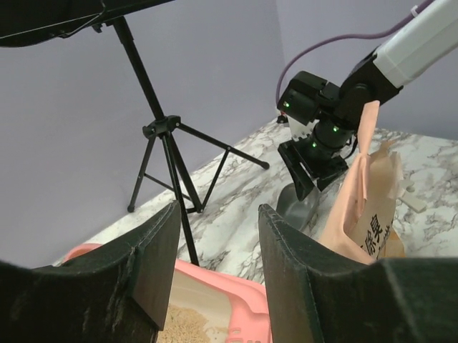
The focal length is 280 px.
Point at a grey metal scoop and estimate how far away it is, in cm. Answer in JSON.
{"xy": [296, 212], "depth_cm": 57.2}
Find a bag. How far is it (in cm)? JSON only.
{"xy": [369, 228], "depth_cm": 26.0}
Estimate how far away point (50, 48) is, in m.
0.556
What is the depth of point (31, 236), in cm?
63.2
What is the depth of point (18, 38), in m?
0.288
